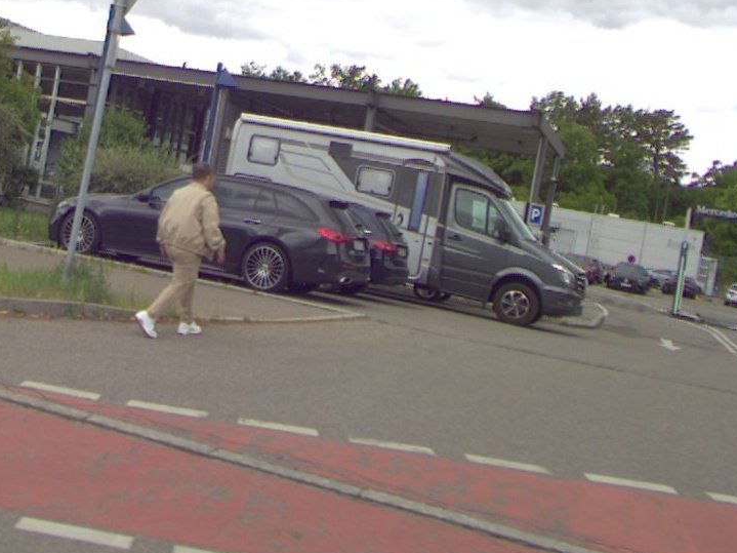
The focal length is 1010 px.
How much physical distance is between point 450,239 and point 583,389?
8.57m

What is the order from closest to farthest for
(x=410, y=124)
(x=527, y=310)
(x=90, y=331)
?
1. (x=90, y=331)
2. (x=527, y=310)
3. (x=410, y=124)

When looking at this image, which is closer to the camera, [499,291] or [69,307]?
[69,307]

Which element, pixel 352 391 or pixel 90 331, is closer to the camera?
pixel 352 391

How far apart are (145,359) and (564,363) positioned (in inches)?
215

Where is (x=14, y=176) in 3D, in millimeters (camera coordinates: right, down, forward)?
(-8522, -2274, 23522)

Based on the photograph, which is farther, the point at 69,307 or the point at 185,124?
the point at 185,124

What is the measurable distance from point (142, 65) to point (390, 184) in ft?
37.4

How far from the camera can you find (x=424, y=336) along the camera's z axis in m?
12.3

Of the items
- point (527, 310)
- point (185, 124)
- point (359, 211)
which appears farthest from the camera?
point (185, 124)

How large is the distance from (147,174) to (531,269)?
6967 mm

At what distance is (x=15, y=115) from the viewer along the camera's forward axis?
19888 millimetres

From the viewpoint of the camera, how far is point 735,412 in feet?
33.7

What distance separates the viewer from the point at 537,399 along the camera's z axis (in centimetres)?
925

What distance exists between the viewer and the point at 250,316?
11198mm

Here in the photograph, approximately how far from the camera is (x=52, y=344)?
7971 millimetres

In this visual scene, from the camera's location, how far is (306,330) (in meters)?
10.9

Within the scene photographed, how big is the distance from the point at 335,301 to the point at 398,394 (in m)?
6.61

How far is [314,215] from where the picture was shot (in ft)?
44.5

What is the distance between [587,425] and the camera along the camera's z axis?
28.0 feet

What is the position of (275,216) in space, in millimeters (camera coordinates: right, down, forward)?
(-1222, -746, 13434)

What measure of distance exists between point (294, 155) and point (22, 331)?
11.3 meters

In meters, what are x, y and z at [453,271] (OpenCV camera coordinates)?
(1.40, -0.12, 18.51)
